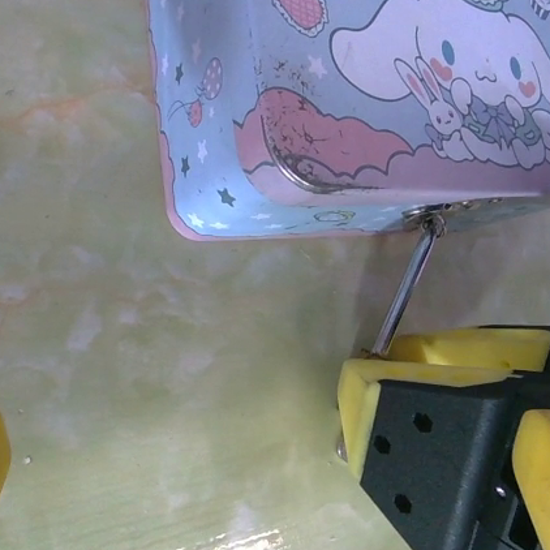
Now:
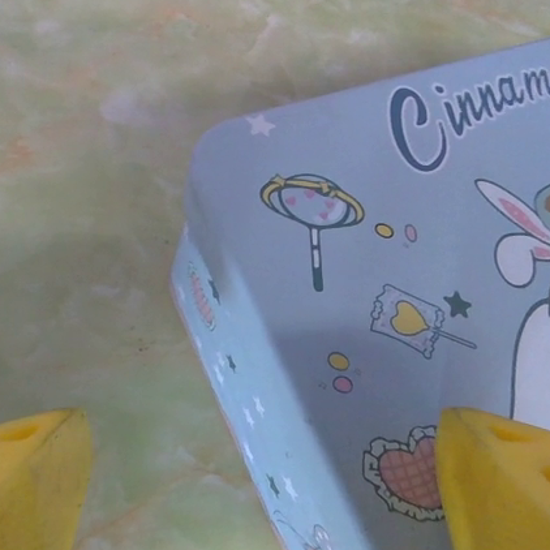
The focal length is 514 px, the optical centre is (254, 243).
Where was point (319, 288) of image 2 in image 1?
out of view
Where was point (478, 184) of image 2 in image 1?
out of view
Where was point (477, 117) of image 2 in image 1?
out of view
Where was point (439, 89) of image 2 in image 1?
out of view
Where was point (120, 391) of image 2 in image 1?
[64, 11]
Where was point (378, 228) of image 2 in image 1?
out of view
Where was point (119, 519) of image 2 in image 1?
[61, 103]
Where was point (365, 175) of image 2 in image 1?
out of view
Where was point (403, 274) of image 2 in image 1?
out of view
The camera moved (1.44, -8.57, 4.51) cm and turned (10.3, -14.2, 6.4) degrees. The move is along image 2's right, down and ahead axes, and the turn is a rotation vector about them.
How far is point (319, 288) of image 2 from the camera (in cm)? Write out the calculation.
Match in image 1: out of view, so can't triangulate
Depth by eye ≈ 9.7 cm
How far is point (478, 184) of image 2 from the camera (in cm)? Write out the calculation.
Match in image 1: out of view, so can't triangulate
Depth by eye ≈ 11.6 cm
